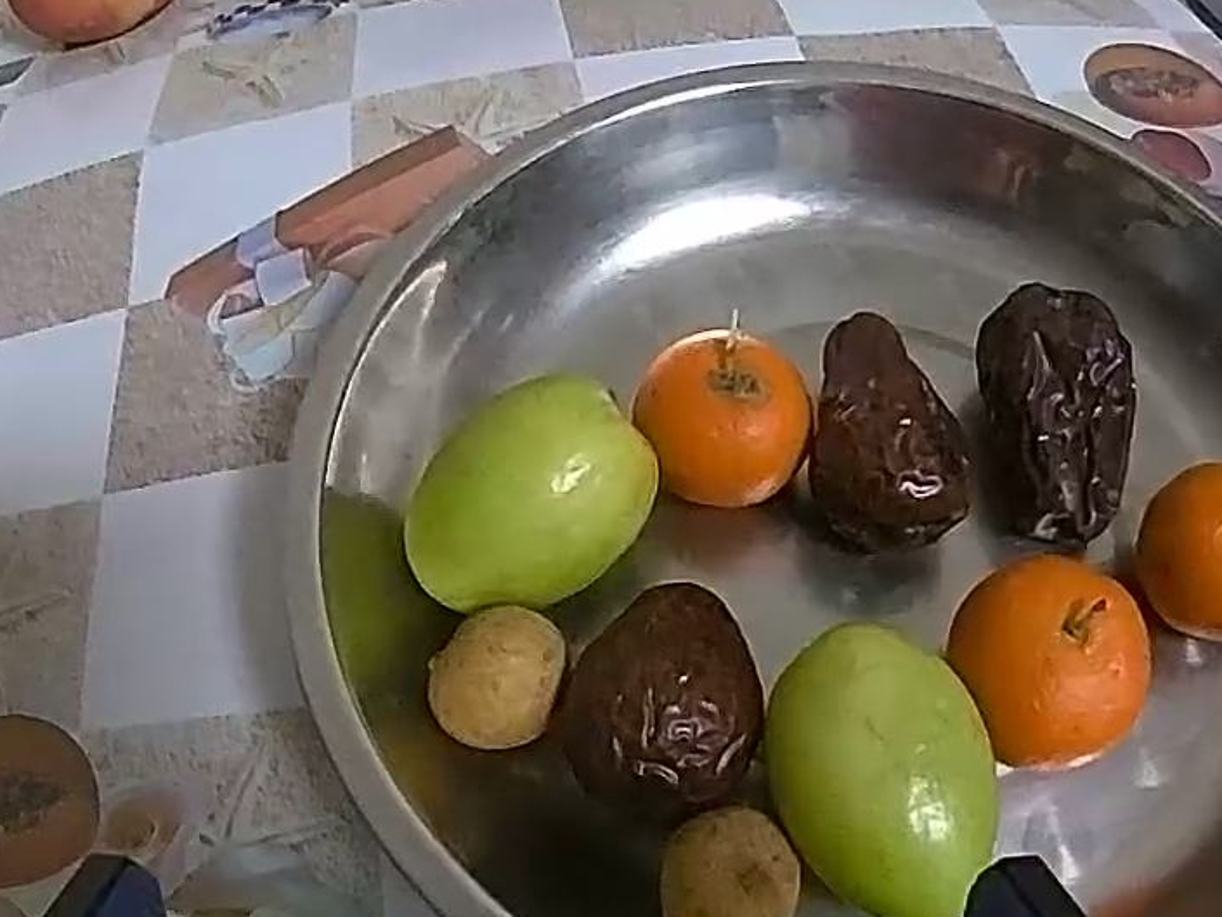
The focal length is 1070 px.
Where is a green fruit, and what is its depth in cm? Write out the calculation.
Pixel: (874, 734)
Endpoints: (821, 881), (945, 664)
Size in the image = √((945 − 821)² + (881 − 664)²) = 250 px
Real size ≈ 4.1 cm
Depth = focal length × real size / size in the image = 1070 × 4.1 / 250 = 17.5 cm
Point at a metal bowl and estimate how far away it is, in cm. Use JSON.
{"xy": [787, 201], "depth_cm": 25.2}
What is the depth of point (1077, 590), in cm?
17.1
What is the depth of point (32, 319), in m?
0.273
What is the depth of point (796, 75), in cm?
23.9
